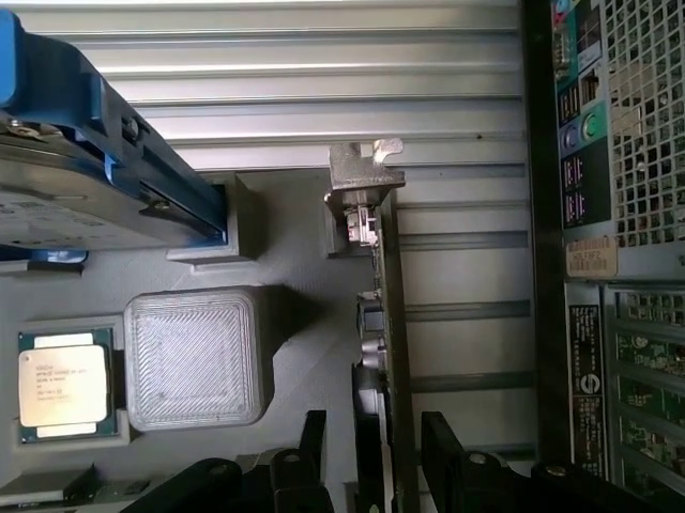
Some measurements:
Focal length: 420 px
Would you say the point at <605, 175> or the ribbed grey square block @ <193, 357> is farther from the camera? Farther: the point at <605, 175>
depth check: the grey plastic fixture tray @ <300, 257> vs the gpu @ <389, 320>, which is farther That's the grey plastic fixture tray.
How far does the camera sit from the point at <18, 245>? Roughly 18.5 centimetres from the viewpoint.
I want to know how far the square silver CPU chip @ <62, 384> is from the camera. About 20.5 centimetres.
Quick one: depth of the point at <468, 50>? Its depth is about 24.3 centimetres.
